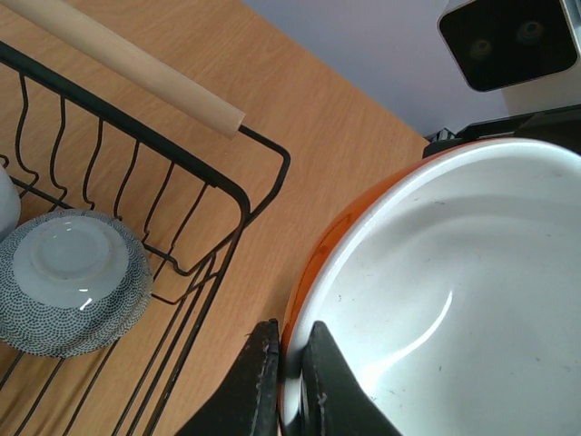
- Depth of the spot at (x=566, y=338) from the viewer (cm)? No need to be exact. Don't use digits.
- Twelve centimetres.
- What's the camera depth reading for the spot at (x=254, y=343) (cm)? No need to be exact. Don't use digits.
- Eight centimetres.
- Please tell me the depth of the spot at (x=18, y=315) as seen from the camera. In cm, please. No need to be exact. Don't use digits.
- Twenty-three centimetres.
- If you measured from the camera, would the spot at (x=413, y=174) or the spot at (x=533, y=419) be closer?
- The spot at (x=413, y=174).
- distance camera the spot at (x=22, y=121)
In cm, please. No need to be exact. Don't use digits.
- Thirty-four centimetres.
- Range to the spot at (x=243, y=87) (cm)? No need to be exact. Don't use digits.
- Forty-nine centimetres.
